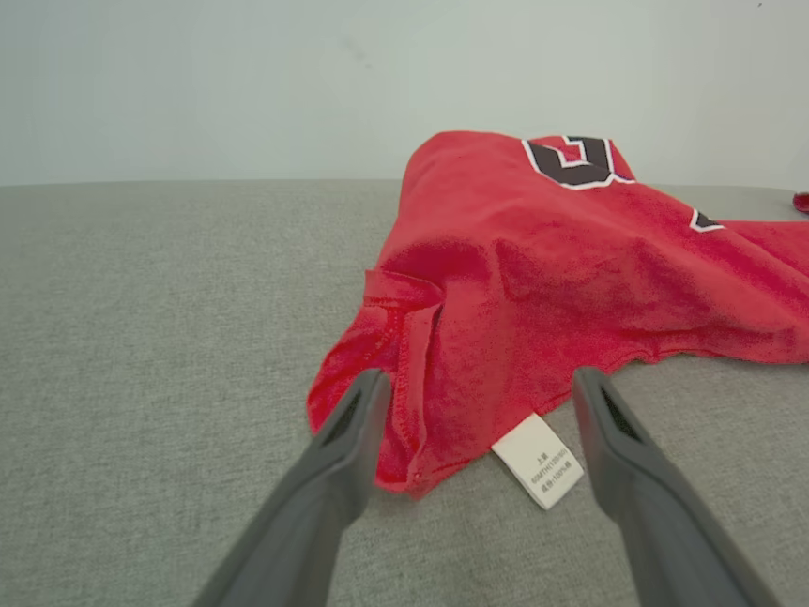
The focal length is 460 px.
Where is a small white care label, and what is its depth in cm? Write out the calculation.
Pixel: (540, 462)
Opposite edges: (513, 429), (566, 492)
Span in the image = √((566 − 513)² + (492 − 429)²) = 82 px
Real span ≈ 3.0 cm
Depth = focal length × real span ÷ span in the image = 460 × 3.0 ÷ 82 = 16.8 cm
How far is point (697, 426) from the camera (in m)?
0.21
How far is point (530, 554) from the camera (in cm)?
15.7
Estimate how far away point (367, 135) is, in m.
0.55
